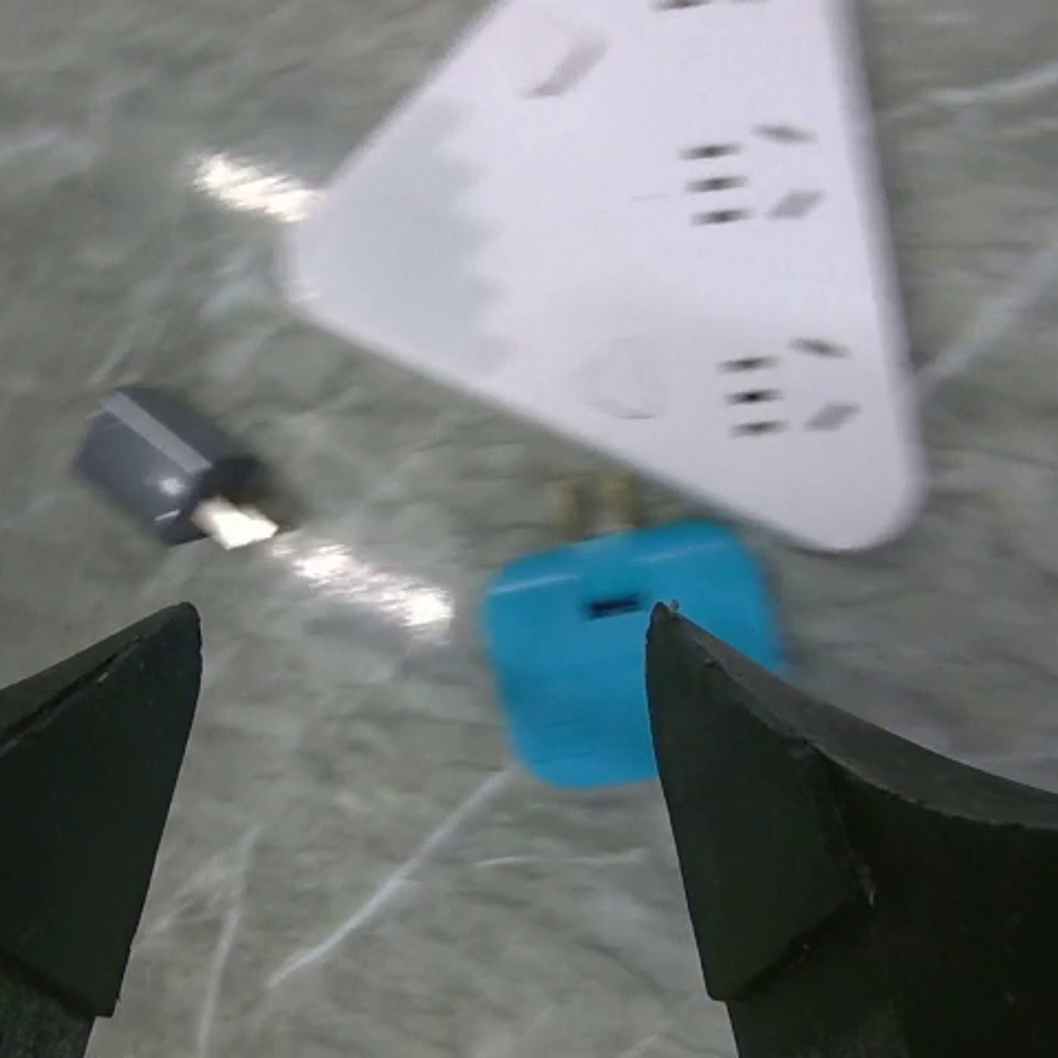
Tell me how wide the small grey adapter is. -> 0.032 metres
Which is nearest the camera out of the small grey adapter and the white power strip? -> the white power strip
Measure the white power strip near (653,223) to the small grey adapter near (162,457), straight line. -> 0.125 metres
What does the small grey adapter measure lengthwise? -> 0.052 metres
